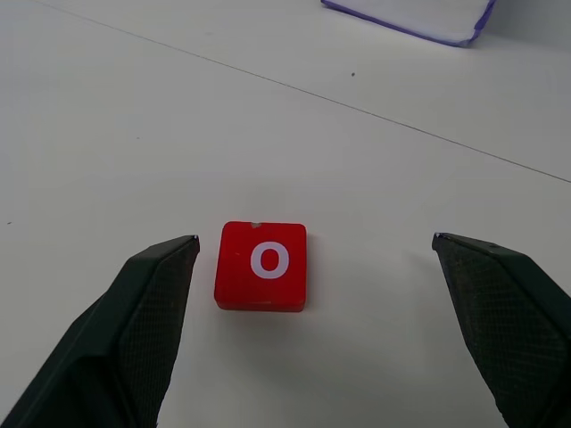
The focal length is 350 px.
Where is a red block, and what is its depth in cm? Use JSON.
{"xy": [262, 258], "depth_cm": 12.0}
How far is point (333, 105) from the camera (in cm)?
18.9
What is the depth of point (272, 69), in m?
0.204
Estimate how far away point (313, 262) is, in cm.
13.5
